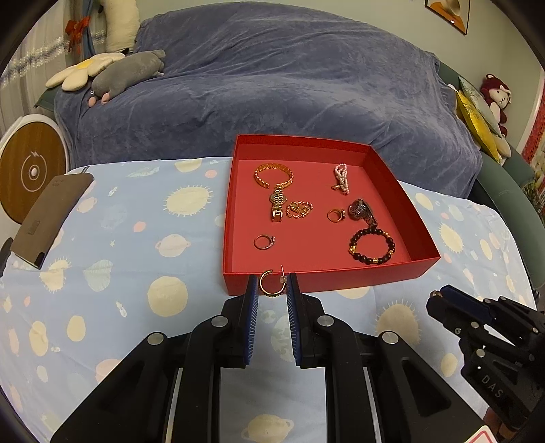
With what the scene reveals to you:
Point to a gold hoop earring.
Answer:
(270, 286)

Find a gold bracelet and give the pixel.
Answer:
(274,175)

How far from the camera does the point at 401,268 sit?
0.620 feet

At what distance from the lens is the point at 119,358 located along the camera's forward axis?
0.448ft

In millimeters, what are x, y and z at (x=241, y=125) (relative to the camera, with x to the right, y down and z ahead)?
(-112, -362, 671)

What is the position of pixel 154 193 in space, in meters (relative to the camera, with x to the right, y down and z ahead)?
(-0.178, -0.053, 0.276)

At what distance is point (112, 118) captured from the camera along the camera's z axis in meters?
0.592

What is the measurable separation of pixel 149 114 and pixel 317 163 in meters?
0.685

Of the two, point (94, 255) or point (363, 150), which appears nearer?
point (94, 255)

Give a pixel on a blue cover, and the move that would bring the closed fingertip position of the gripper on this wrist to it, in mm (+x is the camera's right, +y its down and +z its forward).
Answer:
(272, 85), offset (-4, -585, 544)

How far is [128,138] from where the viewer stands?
2.145 feet

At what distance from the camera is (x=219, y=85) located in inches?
26.47

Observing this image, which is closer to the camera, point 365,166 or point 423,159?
point 365,166

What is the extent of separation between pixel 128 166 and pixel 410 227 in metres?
0.478

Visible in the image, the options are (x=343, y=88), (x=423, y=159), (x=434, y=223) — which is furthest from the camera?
(x=343, y=88)

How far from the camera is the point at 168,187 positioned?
28.6 cm

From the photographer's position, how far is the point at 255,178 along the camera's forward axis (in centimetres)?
30.9

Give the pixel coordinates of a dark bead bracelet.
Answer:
(371, 245)

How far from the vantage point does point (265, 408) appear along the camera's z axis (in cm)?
13.3

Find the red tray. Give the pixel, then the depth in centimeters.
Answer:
(327, 281), 18.8 centimeters

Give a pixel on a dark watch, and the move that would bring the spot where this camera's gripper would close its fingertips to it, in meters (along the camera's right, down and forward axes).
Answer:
(361,209), offset (0.120, -0.061, 0.140)

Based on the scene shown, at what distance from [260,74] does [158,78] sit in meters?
0.521

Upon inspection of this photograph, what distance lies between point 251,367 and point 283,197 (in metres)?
0.216
